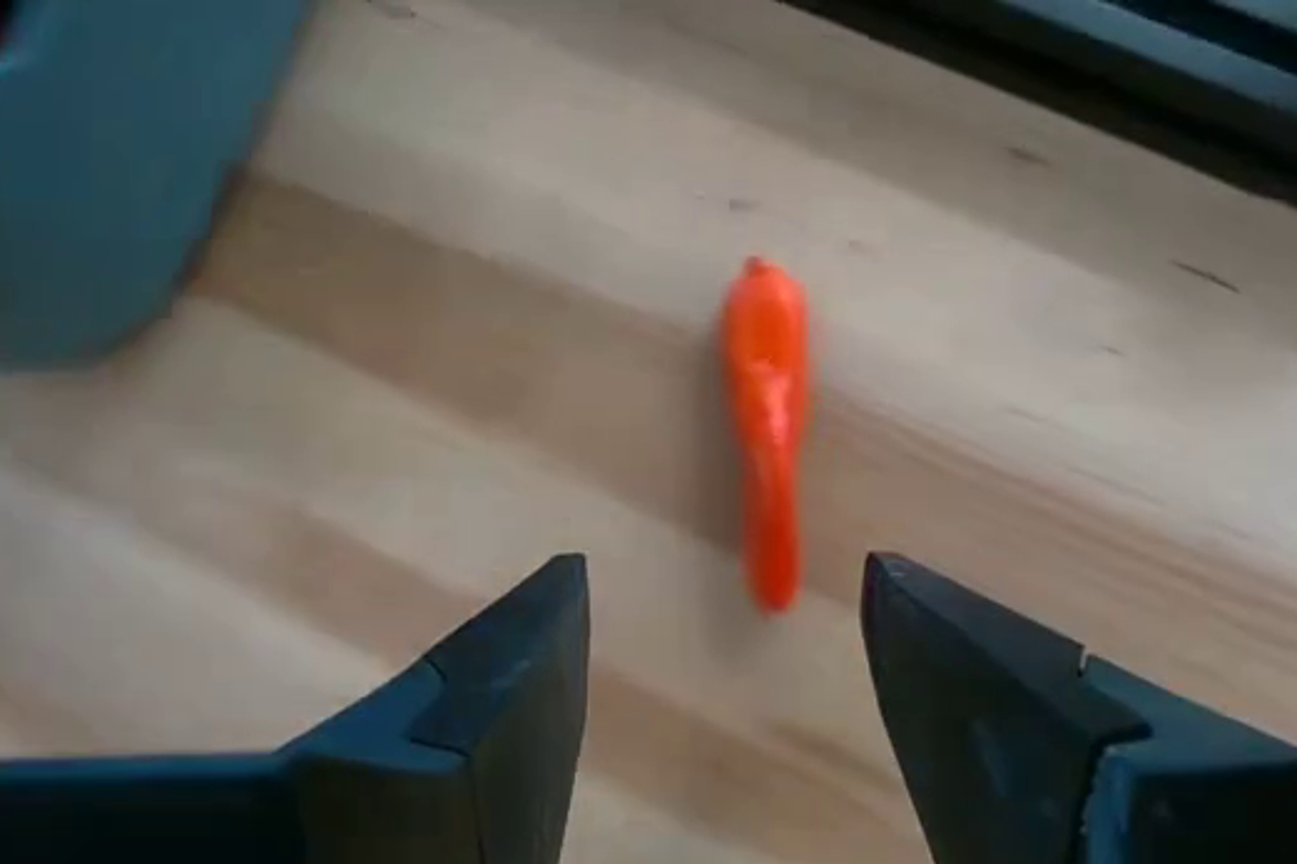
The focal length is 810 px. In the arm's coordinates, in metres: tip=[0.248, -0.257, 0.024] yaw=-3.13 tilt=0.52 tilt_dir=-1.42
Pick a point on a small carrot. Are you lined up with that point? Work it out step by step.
Small carrot: pixel (763, 322)
Spot straight below the gripper: (738, 585)
Gap right in the picture ≈ 0.005 m
Gap up in the picture ≈ 0.045 m
Picture right, in the arm's axes = (cos(yaw), sin(yaw)) = (cos(-3.13), sin(-3.13)) = (-1.000, -0.012)
Picture up, in the arm's axes = (-sin(yaw), cos(yaw)) = (0.012, -1.000)
Move = gap right × picture right + gap up × picture up = 0.005 × (-1.000, -0.012) + 0.045 × (0.012, -1.000) = (-0.004, -0.045) m
Goal = tip + move = (0.248, -0.257) + (-0.004, -0.045) = (0.244, -0.302) m
Length of the move = √((-0.004)² + (-0.045)²) = 0.045 m
Lined up (within 0.02 m)? 0.045 ≥ 0.02, so no
